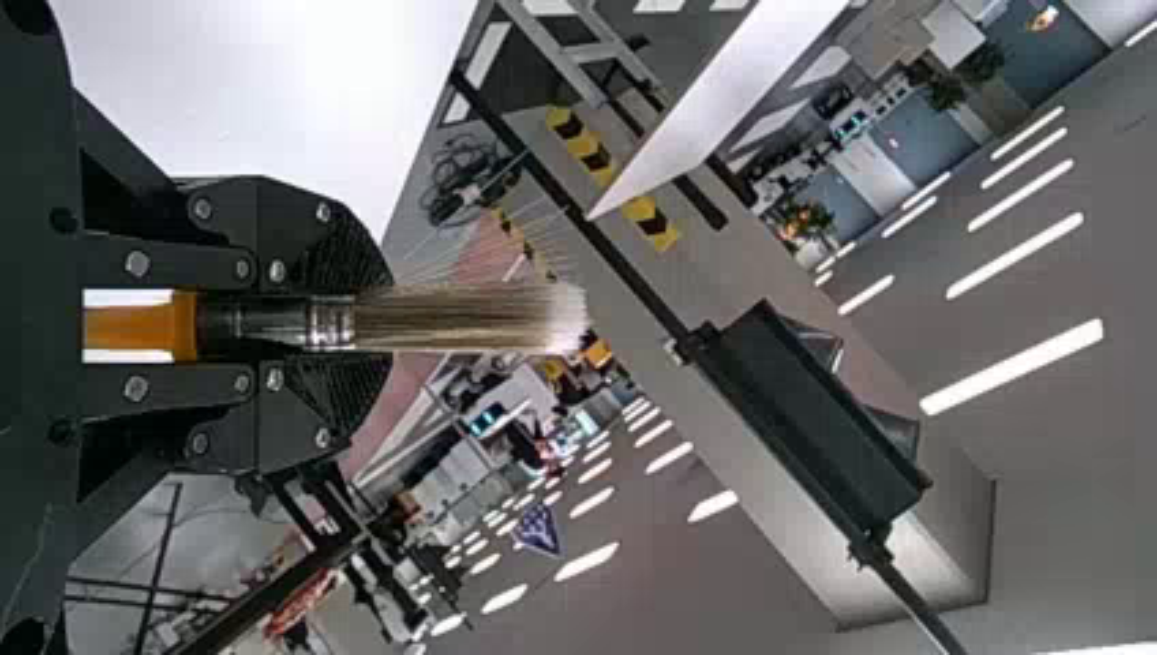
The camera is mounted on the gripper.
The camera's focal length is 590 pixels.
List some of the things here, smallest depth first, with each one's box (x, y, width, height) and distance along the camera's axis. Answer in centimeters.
1. black cable bundle: [420, 134, 98, 93]; 253.6 cm
2. yellow black striped barrier: [546, 106, 133, 148]; 255.6 cm
3. green potted plant: [955, 41, 52, 46]; 1053.3 cm
4. green potted plant: [925, 74, 41, 38]; 1084.2 cm
5. green potted plant: [778, 199, 57, 47]; 1120.9 cm

